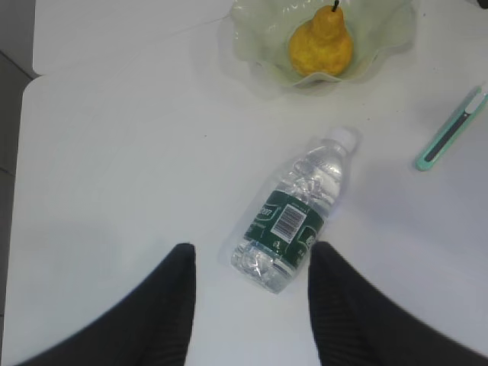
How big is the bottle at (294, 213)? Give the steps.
True size ≈ 17.9 cm
Edge pixels: (253, 280), (348, 129)
Apparent size = sqrt((348 - 253)^2 + (280 - 129)^2) = 178 px
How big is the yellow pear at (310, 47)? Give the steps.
True size ≈ 6.9 cm
Edge pixels: (289, 55), (348, 34)
Apparent size = sqrt((348 - 289)^2 + (55 - 34)^2) = 63 px
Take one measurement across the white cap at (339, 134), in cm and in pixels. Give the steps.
True size ≈ 2.9 cm
Edge pixels: (331, 129), (355, 145)
Apparent size = sqrt((355 - 331)^2 + (145 - 129)^2) = 29 px
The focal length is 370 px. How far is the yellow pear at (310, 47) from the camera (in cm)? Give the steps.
Depth = focal length * true size / apparent size = 370 * 6.9 / 63 = 40.5 cm
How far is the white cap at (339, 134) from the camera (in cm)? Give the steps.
Depth = focal length * true size / apparent size = 370 * 2.9 / 29 = 37.0 cm
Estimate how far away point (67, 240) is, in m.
0.454
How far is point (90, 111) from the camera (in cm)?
53.2
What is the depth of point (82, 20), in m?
0.618
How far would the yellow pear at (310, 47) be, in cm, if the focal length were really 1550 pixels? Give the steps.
Depth = focal length * true size / apparent size = 1550 * 6.9 / 63 = 169.8 cm
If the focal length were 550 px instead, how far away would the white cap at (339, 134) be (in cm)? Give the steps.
Depth = focal length * true size / apparent size = 550 * 2.9 / 29 = 55.0 cm
